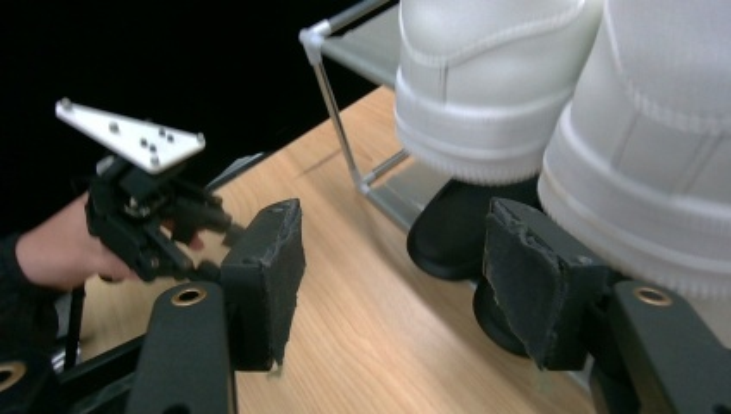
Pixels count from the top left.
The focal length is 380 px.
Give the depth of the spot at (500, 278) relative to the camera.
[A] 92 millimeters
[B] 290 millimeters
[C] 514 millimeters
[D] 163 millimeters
[A] 92 millimeters
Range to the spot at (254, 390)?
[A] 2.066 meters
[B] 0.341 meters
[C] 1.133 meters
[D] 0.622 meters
[B] 0.341 meters
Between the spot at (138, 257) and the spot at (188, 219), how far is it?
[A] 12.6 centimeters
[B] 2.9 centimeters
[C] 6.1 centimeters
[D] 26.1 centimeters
[C] 6.1 centimeters
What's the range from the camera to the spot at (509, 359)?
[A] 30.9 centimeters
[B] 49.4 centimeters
[A] 30.9 centimeters
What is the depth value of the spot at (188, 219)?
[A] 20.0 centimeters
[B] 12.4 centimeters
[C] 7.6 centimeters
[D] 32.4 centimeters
[D] 32.4 centimeters
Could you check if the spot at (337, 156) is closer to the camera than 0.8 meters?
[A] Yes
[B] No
[A] Yes
